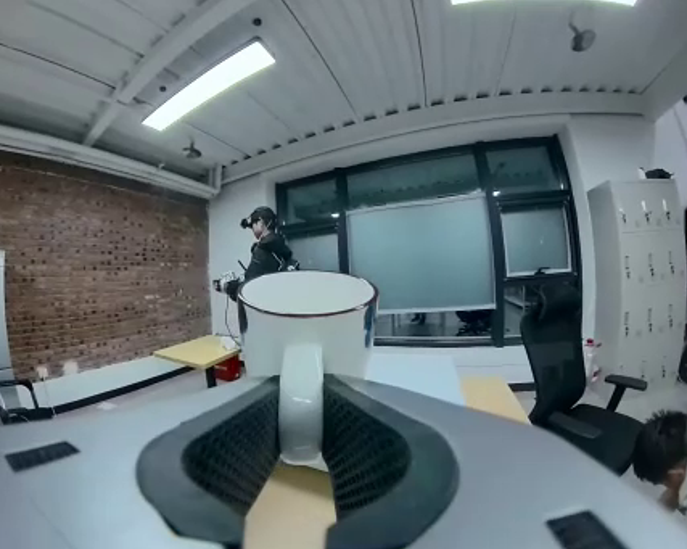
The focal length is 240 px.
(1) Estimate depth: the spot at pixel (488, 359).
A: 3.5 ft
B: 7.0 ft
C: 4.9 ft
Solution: B
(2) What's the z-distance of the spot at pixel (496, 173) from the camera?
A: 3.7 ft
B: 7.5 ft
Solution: B
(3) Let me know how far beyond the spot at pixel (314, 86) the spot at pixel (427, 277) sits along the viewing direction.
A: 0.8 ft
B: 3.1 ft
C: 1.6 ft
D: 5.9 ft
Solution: B
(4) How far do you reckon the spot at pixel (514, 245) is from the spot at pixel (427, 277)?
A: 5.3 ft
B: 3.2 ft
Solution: B
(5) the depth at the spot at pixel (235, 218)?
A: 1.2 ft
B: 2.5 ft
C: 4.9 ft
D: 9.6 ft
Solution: D
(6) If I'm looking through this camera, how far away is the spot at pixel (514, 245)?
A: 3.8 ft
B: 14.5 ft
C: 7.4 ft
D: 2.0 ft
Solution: C
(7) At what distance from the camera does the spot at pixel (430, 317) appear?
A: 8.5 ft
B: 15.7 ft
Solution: A
